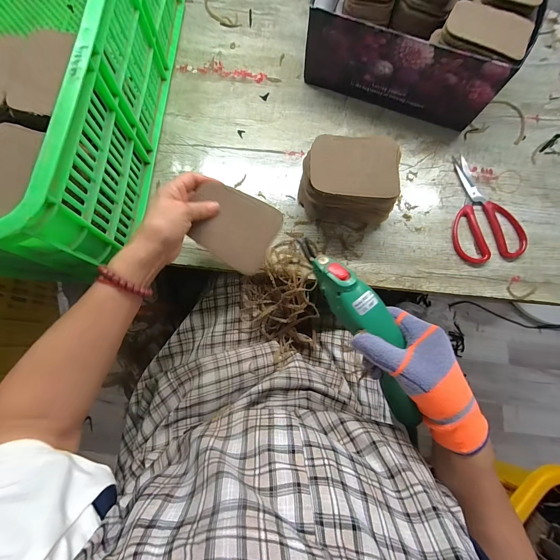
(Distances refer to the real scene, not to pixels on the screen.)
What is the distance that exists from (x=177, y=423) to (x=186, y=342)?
113mm

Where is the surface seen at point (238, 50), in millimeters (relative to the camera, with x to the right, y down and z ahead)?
(-79, -439, 548)

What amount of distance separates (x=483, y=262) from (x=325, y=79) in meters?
0.414

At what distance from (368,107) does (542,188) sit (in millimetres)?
333

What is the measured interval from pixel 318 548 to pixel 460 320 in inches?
40.33

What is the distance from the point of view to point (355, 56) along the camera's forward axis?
1.498 ft

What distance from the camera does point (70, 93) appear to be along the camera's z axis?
27.3 centimetres

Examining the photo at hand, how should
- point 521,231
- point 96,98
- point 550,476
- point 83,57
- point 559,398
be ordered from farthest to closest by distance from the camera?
point 559,398 > point 550,476 > point 521,231 > point 96,98 > point 83,57

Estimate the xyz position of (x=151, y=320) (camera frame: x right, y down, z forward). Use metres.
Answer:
(-0.431, 0.136, 0.961)

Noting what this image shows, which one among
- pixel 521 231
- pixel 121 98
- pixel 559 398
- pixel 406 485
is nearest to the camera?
pixel 406 485

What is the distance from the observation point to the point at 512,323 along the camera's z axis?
993 mm

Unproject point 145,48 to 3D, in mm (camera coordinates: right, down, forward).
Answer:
(-204, -351, 434)

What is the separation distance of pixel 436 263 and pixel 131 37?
552 mm

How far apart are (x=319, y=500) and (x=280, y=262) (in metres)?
0.304

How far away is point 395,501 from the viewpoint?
0.746 ft

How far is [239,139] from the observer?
501 millimetres

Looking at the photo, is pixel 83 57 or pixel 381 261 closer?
pixel 83 57

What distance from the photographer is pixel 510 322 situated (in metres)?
0.995

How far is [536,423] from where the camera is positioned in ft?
3.357

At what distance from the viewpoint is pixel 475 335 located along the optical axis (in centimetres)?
98.8

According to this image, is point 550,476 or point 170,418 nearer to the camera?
point 170,418

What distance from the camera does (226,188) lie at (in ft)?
1.239
